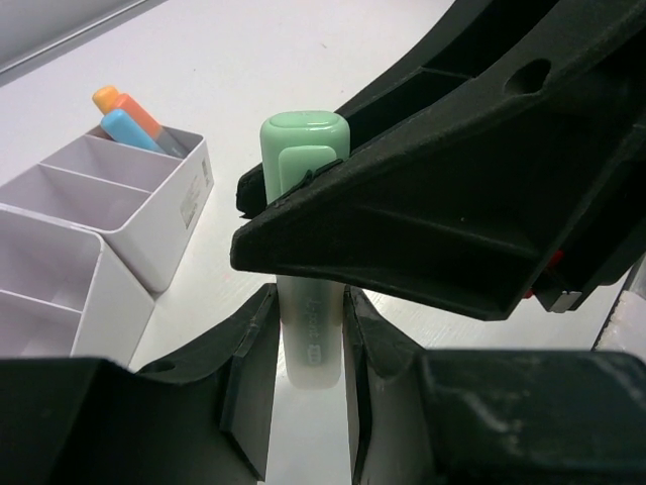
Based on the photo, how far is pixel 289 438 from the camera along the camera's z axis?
1.108ft

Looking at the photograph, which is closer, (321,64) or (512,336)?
(512,336)

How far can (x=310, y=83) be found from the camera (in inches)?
20.34

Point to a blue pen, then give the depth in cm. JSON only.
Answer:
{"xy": [129, 127], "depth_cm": 33.6}

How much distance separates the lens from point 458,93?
0.286 feet

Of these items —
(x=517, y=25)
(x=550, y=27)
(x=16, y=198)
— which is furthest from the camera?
(x=16, y=198)

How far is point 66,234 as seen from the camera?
261 millimetres

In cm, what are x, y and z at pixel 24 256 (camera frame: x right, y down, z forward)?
(-22.1, 0.6, 28.6)

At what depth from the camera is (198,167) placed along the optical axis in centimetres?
37.4

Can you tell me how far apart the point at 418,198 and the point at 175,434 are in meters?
0.07

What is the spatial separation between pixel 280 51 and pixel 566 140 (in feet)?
1.72

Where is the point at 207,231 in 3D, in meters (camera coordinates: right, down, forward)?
(-0.124, -0.016, 0.411)

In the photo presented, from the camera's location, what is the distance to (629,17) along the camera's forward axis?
0.221ft

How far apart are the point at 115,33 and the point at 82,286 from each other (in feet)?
1.23

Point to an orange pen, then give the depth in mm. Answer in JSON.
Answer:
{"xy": [122, 104], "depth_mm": 340}

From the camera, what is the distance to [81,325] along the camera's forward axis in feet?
0.82

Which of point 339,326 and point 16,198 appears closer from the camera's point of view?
point 339,326

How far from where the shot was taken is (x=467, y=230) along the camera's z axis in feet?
0.33

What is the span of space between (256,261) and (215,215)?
13.01 inches

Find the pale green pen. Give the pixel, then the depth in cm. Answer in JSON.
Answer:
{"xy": [305, 152], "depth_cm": 10.1}
